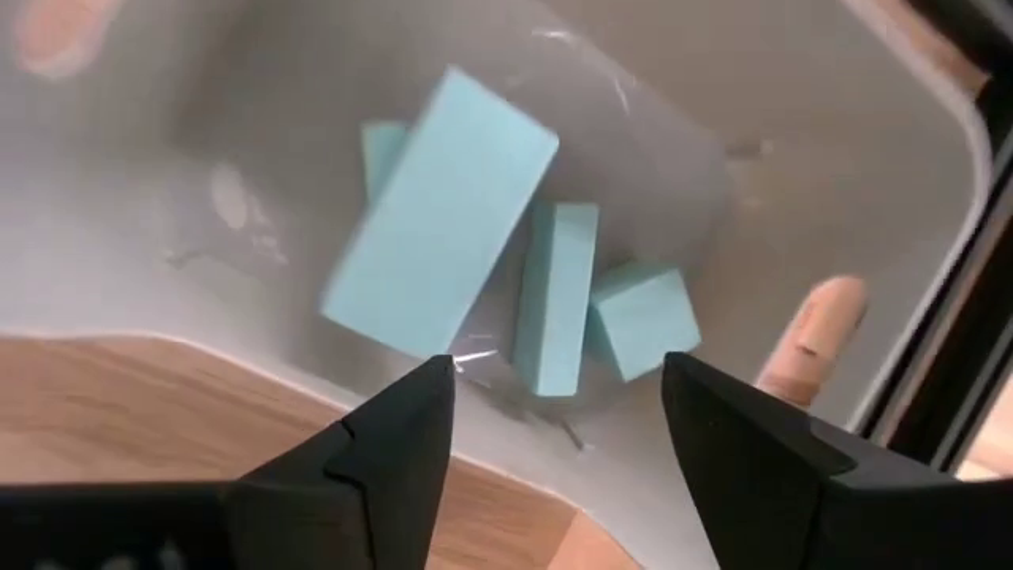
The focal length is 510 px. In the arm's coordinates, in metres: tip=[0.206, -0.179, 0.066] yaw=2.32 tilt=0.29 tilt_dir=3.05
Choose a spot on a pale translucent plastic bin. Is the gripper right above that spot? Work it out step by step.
Pale translucent plastic bin: pixel (776, 148)
Spot straight below the gripper: (498, 300)
Offset right in the image ≈ 0.101 m
Offset up in the image ≈ 0.055 m
Image right, in the arm's axes = (cos(yaw), sin(yaw)) = (cos(2.32), sin(2.32)) = (-0.681, 0.732)
Image up, in the arm's axes = (-sin(yaw), cos(yaw)) = (-0.732, -0.681)
Move = offset right * image right + offset up * image up = 0.101 * (-0.681, 0.732) + 0.055 * (-0.732, -0.681) = (-0.109, 0.036) m
Goal = tip + move = (0.206, -0.179) + (-0.109, 0.036) = (0.097, -0.143) m
Distance to move = sqrt((-0.109)^2 + 0.036^2) = 0.115 m
Lined up (within 0.02 m)? 0.115 >= 0.02, so no
